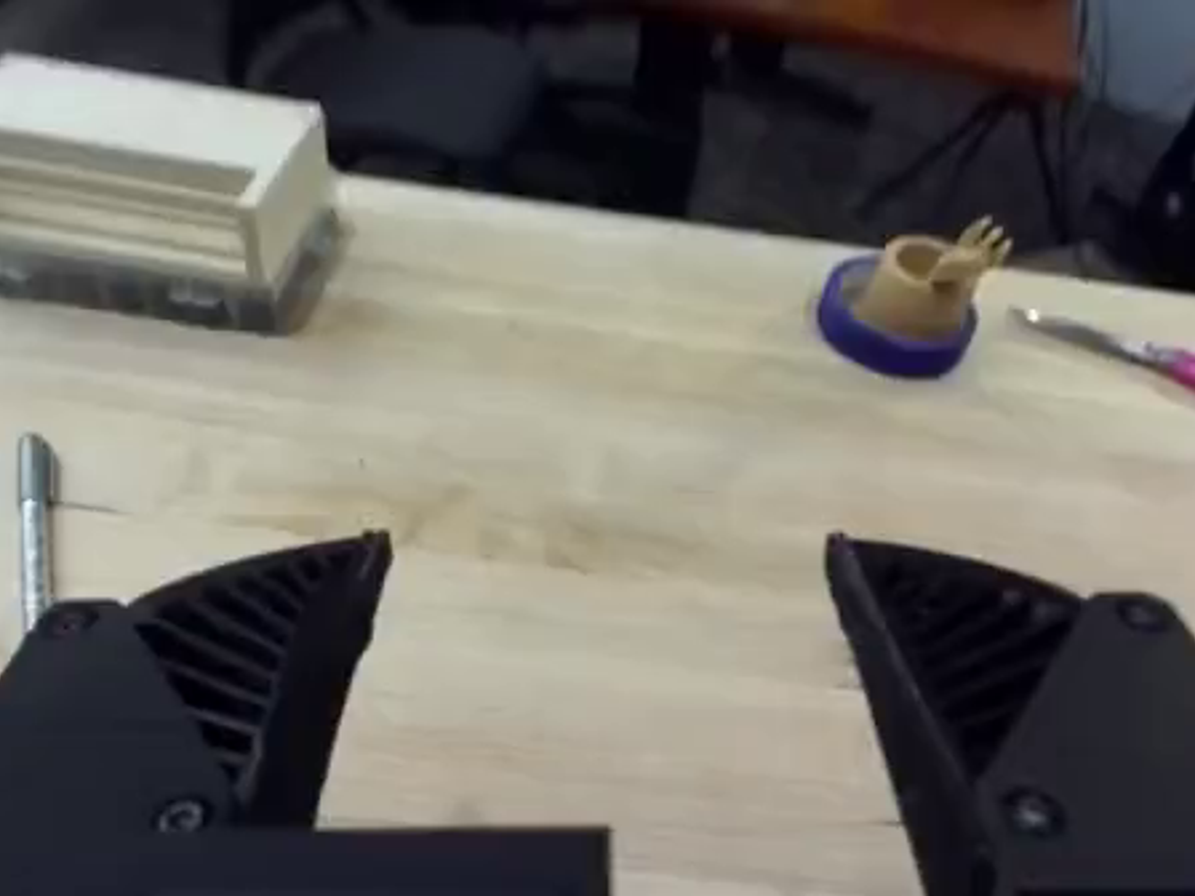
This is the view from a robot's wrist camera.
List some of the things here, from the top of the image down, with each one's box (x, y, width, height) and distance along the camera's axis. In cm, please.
black office chair: [224, 0, 320, 184]; 165.3 cm
blue tape roll: [816, 253, 163, 126]; 59.4 cm
silver pen: [19, 435, 40, 197]; 45.7 cm

